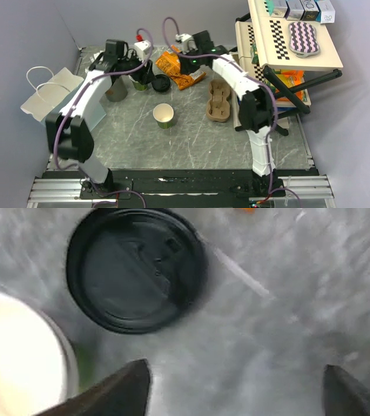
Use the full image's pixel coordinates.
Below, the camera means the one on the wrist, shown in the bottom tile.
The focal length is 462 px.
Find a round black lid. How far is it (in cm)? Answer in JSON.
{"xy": [134, 263], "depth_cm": 32.3}
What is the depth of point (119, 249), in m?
0.320
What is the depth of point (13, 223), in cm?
34.7
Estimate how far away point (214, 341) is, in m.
0.354
